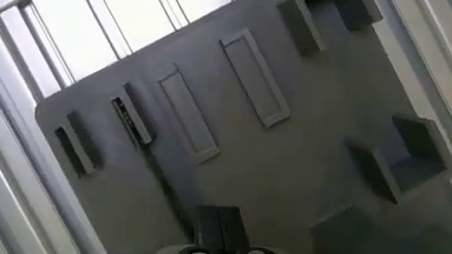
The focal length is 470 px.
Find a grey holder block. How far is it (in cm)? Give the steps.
Position in the image: (397, 178)
Edge pixels: (364, 176), (441, 137)
Size in the image = sqrt((441 - 364)**2 + (176 - 137)**2) = 86 px
Physical size ~ 4.8 cm
Distance from the camera = focal length * physical size / size in the image = 470 * 4.8 / 86 = 26.2 cm
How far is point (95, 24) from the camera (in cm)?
28.7
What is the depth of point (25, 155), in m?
0.287
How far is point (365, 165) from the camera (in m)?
0.270
